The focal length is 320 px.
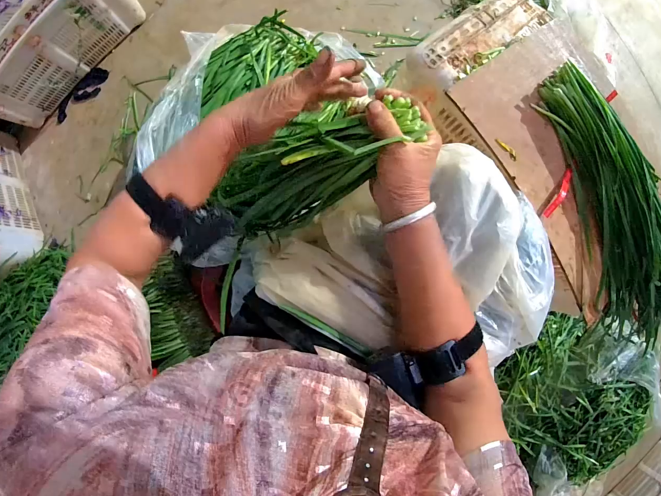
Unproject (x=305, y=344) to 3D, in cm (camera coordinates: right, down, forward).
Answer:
(-2.6, 10.4, 33.7)

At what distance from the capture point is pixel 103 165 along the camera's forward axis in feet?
2.58

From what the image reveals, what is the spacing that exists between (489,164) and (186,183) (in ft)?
1.07

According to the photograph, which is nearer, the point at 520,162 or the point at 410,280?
the point at 410,280

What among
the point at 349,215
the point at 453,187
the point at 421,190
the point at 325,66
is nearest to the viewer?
the point at 325,66

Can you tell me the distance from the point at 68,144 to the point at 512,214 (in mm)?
1233

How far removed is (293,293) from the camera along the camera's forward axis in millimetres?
355

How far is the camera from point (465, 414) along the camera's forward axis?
9.50 inches

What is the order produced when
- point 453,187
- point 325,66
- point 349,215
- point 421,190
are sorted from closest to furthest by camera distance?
point 325,66, point 421,190, point 453,187, point 349,215

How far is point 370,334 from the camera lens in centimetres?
33.5

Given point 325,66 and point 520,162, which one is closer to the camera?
point 325,66

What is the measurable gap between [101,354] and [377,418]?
0.19m

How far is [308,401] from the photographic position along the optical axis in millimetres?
203

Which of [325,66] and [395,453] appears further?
[325,66]

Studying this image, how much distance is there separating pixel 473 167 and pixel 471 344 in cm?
18.5

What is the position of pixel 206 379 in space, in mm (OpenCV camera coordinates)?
(-81, 88, 189)

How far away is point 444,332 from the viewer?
0.903 feet

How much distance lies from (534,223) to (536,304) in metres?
0.11

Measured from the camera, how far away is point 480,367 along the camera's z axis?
0.27 meters

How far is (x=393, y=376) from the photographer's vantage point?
28.4 cm

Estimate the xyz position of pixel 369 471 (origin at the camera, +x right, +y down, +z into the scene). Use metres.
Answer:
(0.026, 0.138, 0.163)

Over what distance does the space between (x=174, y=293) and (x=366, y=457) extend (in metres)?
0.62

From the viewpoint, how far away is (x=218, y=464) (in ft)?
0.45
